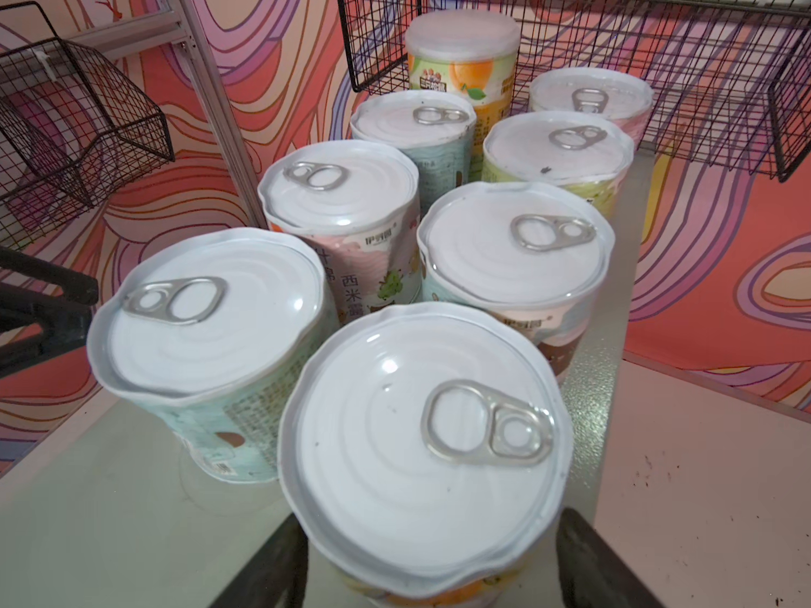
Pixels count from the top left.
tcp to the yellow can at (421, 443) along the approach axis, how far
0.8 cm
